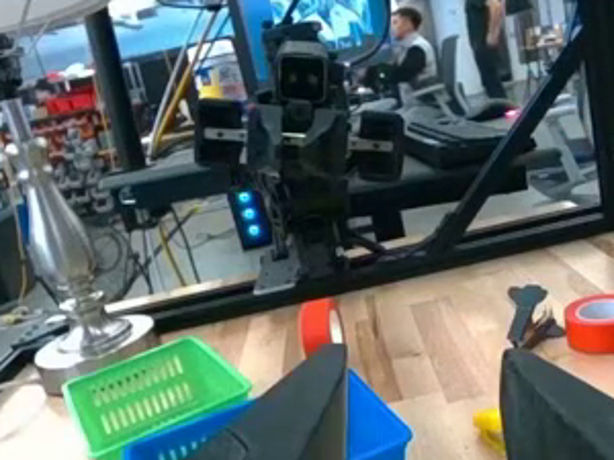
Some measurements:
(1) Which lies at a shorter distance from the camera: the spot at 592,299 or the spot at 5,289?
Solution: the spot at 592,299
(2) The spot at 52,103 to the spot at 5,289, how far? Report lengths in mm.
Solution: 892mm
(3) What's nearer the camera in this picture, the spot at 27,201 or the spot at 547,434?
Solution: the spot at 547,434
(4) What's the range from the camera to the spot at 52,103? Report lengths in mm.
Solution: 3137mm
